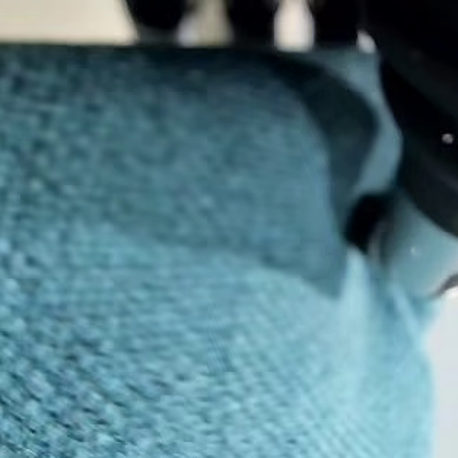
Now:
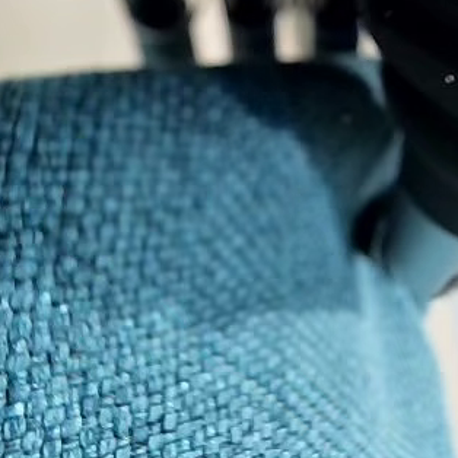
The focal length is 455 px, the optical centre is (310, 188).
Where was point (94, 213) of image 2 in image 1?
moved
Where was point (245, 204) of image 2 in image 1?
moved
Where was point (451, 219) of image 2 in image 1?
on the gripper
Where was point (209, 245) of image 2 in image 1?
moved
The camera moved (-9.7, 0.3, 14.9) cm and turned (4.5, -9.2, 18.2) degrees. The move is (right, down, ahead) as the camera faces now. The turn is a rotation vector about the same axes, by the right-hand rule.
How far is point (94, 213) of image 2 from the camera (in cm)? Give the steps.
Same point in image 1: it moved, so can't triangulate
Depth by eye ≈ 7.0 cm
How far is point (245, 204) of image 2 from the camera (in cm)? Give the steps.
Same point in image 1: it moved, so can't triangulate
Depth by eye ≈ 8.0 cm
